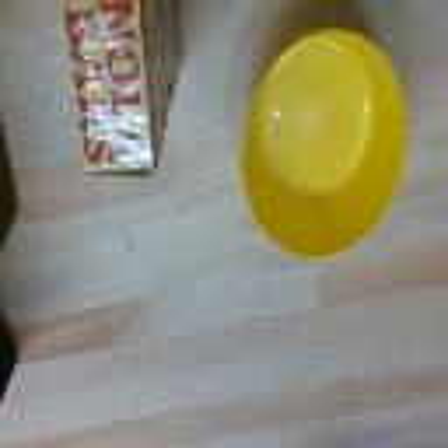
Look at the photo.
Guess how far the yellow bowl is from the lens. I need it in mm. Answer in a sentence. It's 320 millimetres away.
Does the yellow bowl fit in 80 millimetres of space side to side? no
